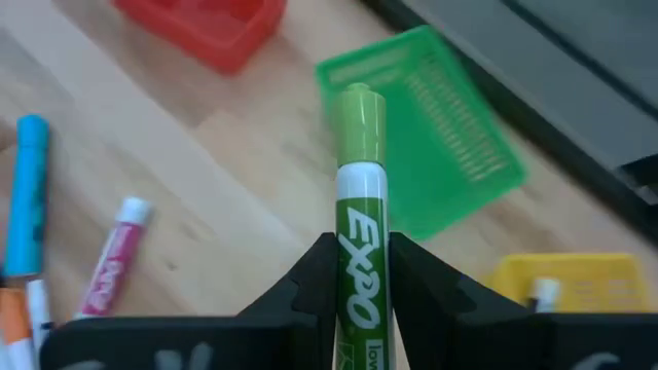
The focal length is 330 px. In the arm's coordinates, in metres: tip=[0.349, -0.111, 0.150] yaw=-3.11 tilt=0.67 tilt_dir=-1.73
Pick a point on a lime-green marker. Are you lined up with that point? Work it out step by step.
Lime-green marker: at (361, 247)
Spot straight below the gripper: (362, 243)
Error right in the picture ≈ -0.004 m
Error up in the picture ≈ -0.003 m
Picture right, in the arm's axes = (cos(yaw), sin(yaw)) = (cos(-3.11), sin(-3.11)) = (-1.000, -0.032)
Picture up, in the arm's axes = (-sin(yaw), cos(yaw)) = (0.032, -1.000)
Move = error right × picture right + error up × picture up = -0.004 × (-1.000, -0.032) + (-0.003) × (0.032, -1.000) = (0.004, 0.003) m
Target = tip + move = (0.349, -0.111) + (0.004, 0.003) = (0.353, -0.108) m
Distance to move = √(0.004² + 0.003²) = 0.005 m
Lined up (within 0.02 m)? 0.005 < 0.02, so yes
